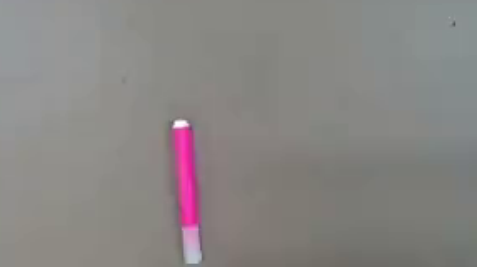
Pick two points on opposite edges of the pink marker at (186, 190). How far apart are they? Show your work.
Real size ≈ 13.3 cm
Opposite edges: (181, 120), (192, 263)
Apparent size = √((192 − 181)² + (263 − 120)²) = 143 px
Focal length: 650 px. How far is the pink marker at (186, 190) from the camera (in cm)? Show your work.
Distance = focal length × real size / apparent size = 650 × 13.3 / 143 = 60.5 cm
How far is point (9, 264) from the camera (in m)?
0.618
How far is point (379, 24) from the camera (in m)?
0.575
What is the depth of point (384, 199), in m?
0.604
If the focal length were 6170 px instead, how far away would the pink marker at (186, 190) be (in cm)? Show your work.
Distance = focal length × real size / apparent size = 6170 × 13.3 / 143 = 573.9 cm
